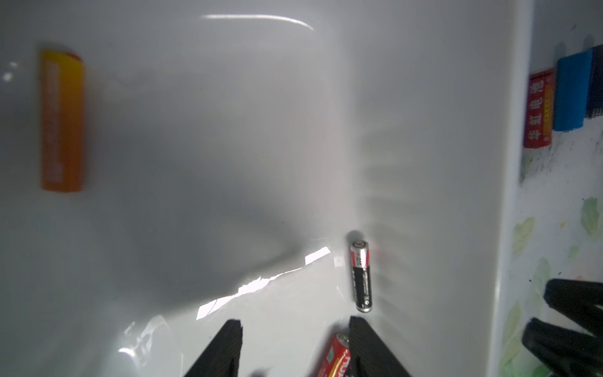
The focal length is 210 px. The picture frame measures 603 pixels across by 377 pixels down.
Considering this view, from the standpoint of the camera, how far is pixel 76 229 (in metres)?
0.083

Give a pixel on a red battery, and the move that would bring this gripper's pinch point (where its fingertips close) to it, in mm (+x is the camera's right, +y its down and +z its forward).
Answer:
(336, 355), offset (26, 41, 37)

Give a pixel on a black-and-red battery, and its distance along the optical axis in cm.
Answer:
[361,274], 12.6 cm

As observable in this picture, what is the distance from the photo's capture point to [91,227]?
84 millimetres

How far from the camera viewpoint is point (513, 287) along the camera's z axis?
0.632 feet

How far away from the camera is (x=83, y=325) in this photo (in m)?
0.092

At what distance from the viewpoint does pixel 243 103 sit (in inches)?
3.63

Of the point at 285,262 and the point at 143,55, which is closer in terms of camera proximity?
the point at 143,55

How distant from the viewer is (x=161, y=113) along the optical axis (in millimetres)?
84

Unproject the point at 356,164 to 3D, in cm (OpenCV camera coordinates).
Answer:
(3.3, -1.8, 11.4)

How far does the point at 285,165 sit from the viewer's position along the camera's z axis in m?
0.103

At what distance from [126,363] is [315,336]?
0.097 metres

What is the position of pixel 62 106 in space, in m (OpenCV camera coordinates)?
(-0.080, -0.031, 0.073)

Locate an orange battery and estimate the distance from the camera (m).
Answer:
[62,120], 0.073 m

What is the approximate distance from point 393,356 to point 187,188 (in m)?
0.098

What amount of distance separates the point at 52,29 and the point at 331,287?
0.156m

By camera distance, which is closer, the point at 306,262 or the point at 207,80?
the point at 207,80

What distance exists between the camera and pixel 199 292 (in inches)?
4.05

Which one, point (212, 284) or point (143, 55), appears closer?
point (143, 55)

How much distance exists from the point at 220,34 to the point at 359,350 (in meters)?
0.126
